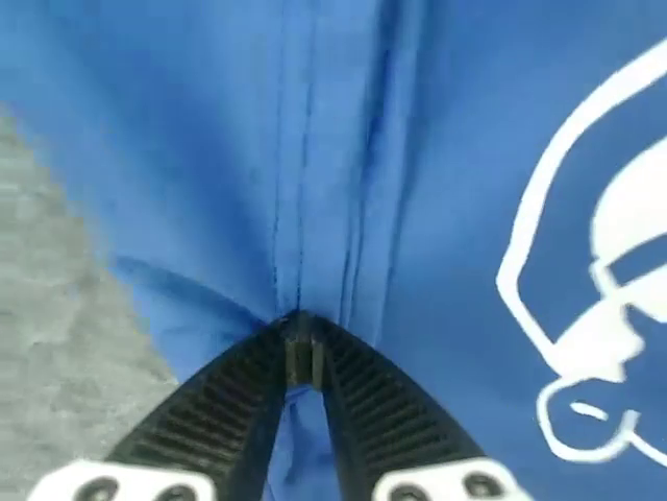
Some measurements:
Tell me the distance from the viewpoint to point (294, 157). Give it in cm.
Roughly 10.8 centimeters.
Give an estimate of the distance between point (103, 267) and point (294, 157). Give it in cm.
That's roughly 5.9 centimeters.
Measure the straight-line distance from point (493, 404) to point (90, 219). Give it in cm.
12.2 centimeters or so.
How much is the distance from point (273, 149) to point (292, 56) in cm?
My estimate is 2.0 centimeters.
